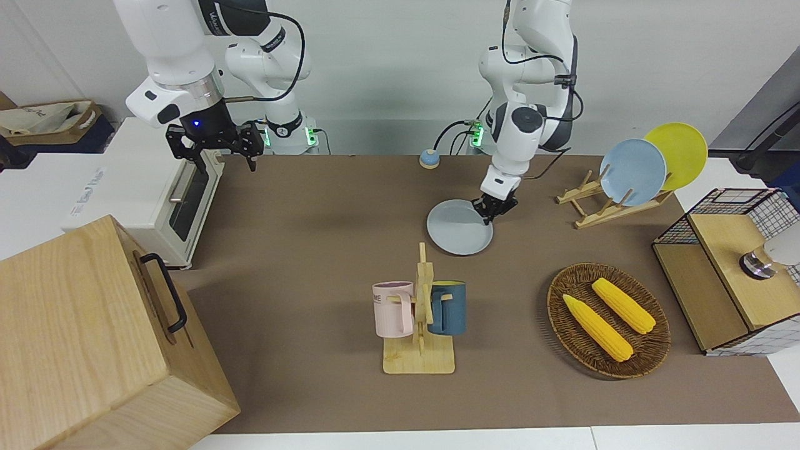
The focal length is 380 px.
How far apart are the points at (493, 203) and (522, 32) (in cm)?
40.3
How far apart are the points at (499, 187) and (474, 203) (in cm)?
13.4
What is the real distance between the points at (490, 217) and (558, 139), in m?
0.275
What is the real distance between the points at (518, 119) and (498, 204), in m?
0.267
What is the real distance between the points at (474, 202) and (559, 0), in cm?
48.3
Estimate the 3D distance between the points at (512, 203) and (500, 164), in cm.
17.9
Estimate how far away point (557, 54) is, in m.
0.851
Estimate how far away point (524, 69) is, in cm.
115.0
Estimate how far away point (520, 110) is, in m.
0.827
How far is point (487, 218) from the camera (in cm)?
106.9
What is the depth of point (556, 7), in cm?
80.8
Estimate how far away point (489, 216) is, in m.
1.053
